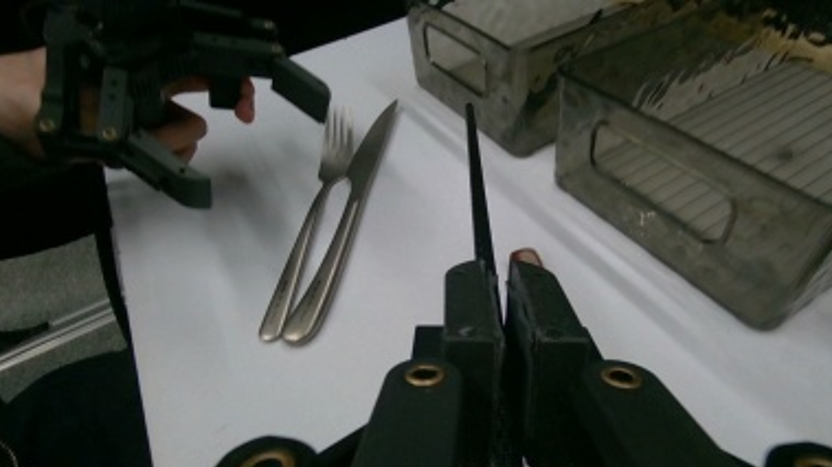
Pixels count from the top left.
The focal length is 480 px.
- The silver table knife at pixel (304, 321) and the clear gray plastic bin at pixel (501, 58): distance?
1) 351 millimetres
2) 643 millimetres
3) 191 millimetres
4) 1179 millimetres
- 3
